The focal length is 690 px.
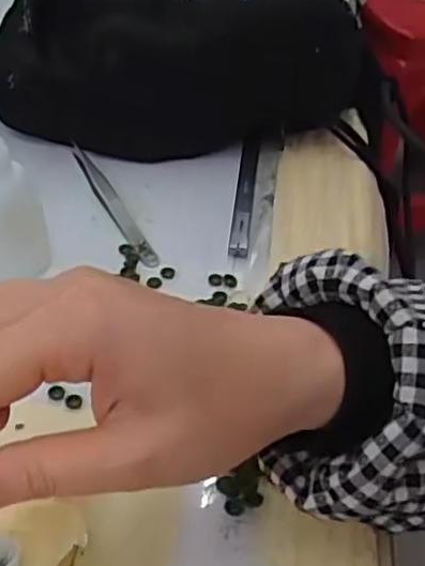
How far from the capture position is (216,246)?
1.354 ft

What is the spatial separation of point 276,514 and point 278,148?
0.923 feet

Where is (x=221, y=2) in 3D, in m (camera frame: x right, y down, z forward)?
(0.003, -0.166, 0.451)

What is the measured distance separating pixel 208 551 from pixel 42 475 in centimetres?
10.3

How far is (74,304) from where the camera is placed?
201 millimetres

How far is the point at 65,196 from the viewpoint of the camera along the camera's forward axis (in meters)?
0.449

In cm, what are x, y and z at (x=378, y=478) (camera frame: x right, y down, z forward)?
(5.6, 6.6, 23.4)

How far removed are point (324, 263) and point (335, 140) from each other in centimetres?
23.1

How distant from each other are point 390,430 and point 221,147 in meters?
0.286

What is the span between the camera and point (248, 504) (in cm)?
28.6

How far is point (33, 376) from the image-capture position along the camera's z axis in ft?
0.653

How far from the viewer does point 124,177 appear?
46.7 centimetres

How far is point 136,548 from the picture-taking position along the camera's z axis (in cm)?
26.8

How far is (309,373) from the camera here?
0.226 metres

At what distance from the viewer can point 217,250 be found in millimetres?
410

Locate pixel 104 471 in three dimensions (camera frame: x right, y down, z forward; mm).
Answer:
(-32, 57, 201)

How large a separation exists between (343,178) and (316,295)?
0.215m
